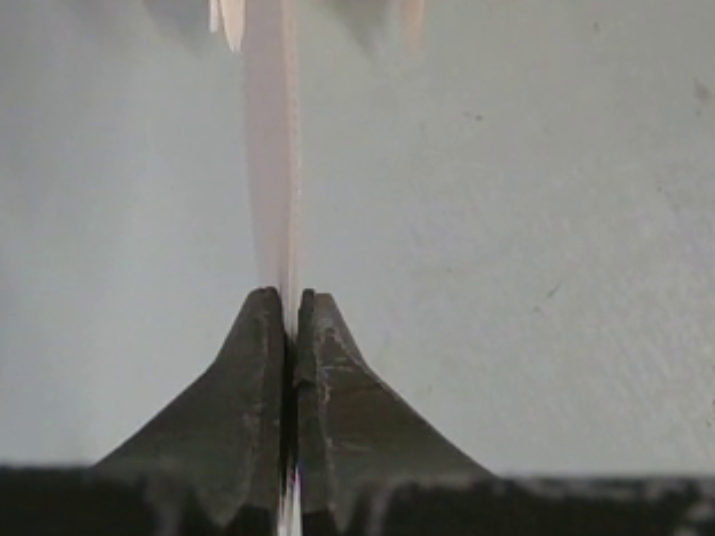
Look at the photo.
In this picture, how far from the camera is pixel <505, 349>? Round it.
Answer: Close to 28 cm.
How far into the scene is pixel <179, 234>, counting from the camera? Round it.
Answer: It's about 27 cm away.
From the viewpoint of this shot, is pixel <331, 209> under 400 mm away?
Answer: Yes
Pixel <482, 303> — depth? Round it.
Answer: About 28 cm from the camera.
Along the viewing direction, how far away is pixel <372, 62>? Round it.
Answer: It's about 27 cm away.
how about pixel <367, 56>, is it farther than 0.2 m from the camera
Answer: Yes
